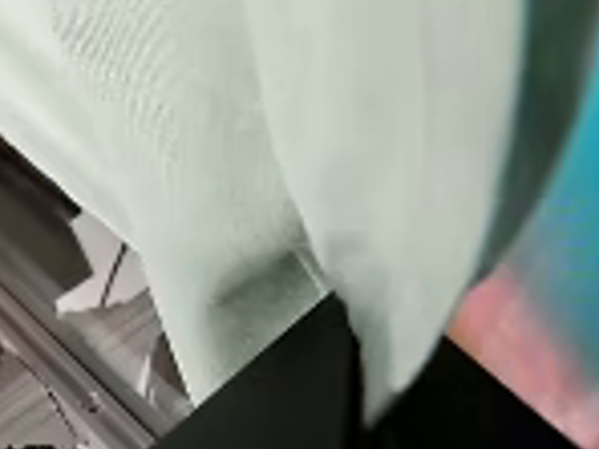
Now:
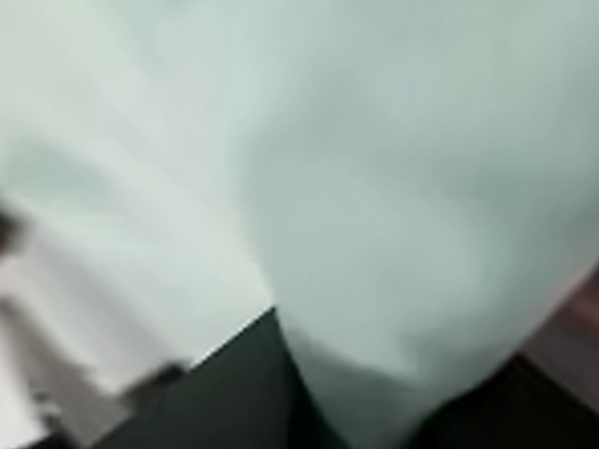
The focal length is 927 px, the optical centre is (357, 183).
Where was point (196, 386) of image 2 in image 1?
on the gripper
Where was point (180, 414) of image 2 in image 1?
on the gripper
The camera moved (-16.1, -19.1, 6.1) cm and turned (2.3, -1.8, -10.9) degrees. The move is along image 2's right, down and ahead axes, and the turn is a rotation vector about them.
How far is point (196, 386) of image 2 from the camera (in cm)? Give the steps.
In image 1: it moves with the camera, so can't triangulate
Depth ~ 14.1 cm
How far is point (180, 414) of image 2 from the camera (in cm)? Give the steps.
In image 1: it moves with the camera, so can't triangulate
Depth ~ 13.3 cm
